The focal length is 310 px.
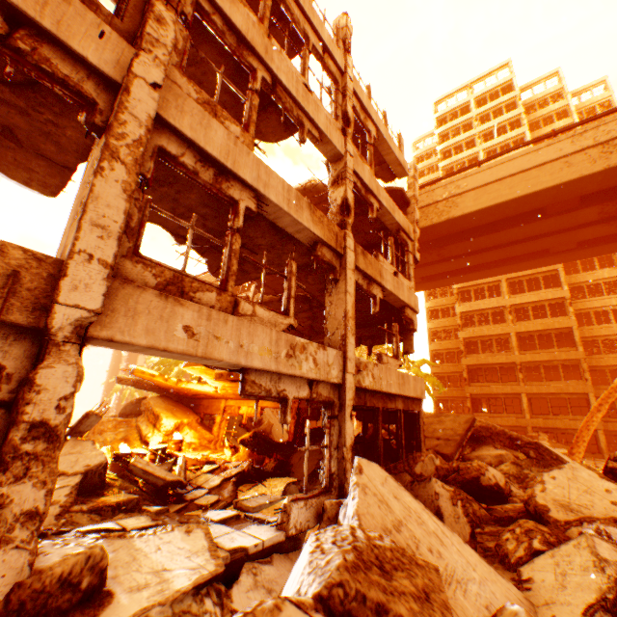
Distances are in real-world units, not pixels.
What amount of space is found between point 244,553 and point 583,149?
78.2 feet

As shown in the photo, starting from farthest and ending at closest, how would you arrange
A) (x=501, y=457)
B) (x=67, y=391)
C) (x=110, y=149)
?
(x=501, y=457), (x=110, y=149), (x=67, y=391)

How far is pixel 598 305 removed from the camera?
105 feet

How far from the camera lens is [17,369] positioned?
2.64m

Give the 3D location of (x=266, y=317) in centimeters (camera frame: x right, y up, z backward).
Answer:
(-70, -15, -512)

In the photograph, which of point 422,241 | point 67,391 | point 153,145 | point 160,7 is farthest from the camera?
point 422,241

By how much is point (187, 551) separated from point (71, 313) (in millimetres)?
3036

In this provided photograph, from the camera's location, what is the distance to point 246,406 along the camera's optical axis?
50.2 ft

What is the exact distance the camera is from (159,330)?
3.57 meters

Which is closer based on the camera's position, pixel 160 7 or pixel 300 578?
pixel 300 578

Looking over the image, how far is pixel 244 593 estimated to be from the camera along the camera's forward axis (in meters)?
3.58

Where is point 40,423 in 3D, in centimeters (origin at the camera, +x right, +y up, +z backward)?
(-224, -96, -258)

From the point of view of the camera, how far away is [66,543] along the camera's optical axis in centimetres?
281

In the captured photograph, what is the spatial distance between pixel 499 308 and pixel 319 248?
1313 inches

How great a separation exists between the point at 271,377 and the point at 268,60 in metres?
6.29

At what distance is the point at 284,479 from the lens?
28.7 feet

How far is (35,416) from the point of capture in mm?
2551

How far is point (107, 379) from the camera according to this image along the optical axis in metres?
54.5

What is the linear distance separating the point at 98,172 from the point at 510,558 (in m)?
7.55

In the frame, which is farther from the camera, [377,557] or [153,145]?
[153,145]

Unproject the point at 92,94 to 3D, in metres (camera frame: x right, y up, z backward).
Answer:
(-2.46, 2.43, -3.51)

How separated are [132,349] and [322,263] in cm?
436
